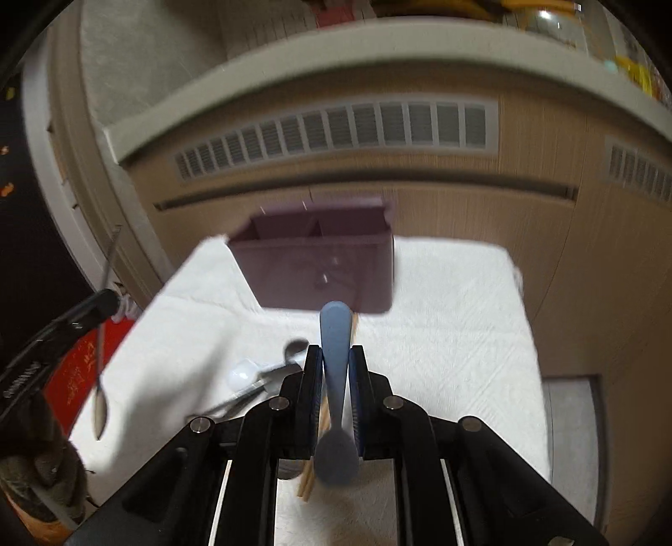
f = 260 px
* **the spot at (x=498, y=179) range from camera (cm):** 30
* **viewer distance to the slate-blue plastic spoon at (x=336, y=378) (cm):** 12
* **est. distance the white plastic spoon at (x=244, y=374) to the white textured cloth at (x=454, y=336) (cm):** 23
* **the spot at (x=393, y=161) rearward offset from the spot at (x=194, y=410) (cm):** 10
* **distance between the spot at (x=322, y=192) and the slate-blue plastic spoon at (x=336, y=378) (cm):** 34
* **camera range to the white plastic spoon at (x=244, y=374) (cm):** 26
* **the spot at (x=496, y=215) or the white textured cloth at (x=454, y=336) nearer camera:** white textured cloth at (x=454, y=336)
